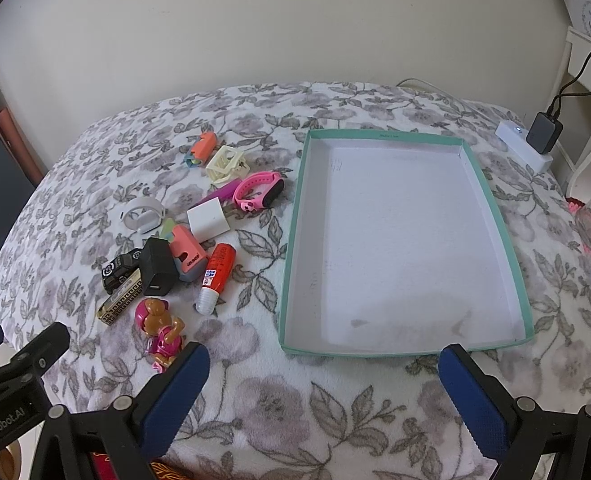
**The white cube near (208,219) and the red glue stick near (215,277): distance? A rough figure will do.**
~3 in.

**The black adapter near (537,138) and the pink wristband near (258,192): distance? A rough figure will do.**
~18 in.

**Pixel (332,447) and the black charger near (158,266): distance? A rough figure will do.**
~9 in.

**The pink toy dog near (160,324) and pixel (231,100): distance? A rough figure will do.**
~19 in.

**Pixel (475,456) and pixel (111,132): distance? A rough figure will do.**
~38 in.

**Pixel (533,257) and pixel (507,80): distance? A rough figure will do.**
~18 in.

